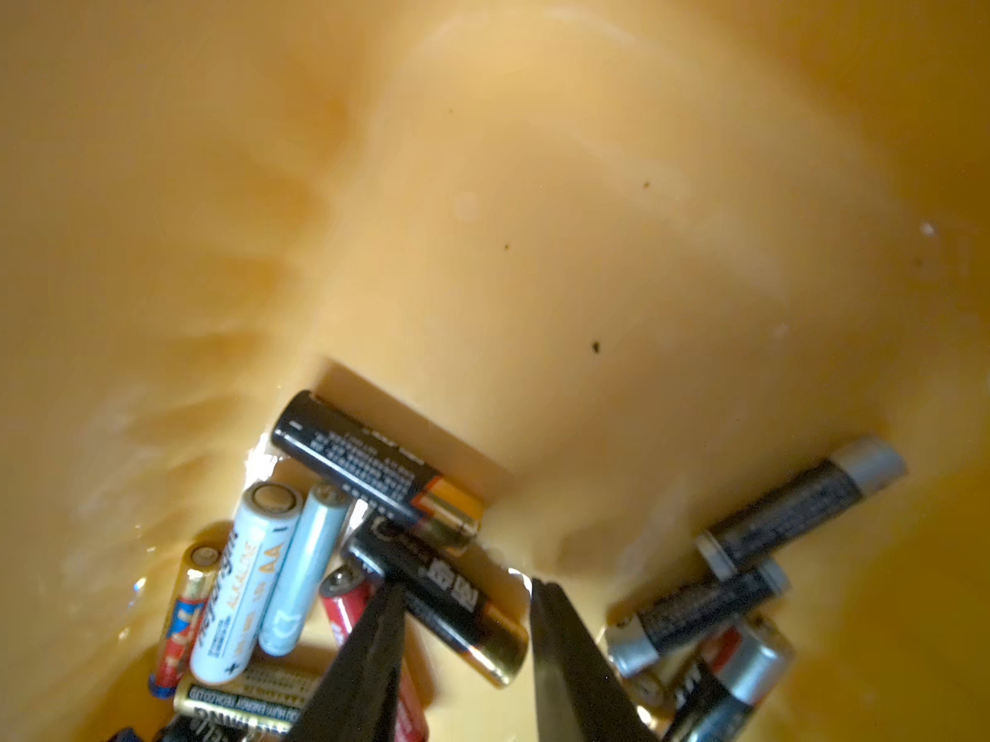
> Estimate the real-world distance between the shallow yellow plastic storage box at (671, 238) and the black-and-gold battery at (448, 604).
approx. 9.0 centimeters
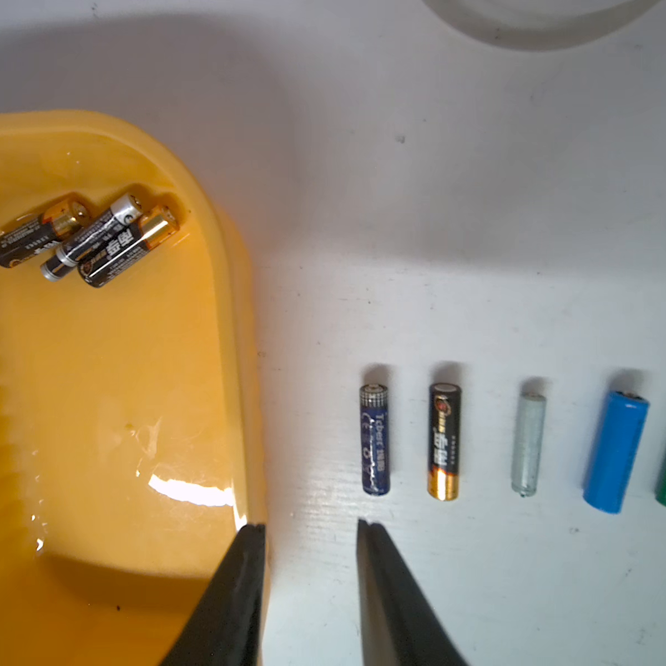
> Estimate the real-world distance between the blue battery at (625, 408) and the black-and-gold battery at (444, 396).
approx. 7.3 centimeters
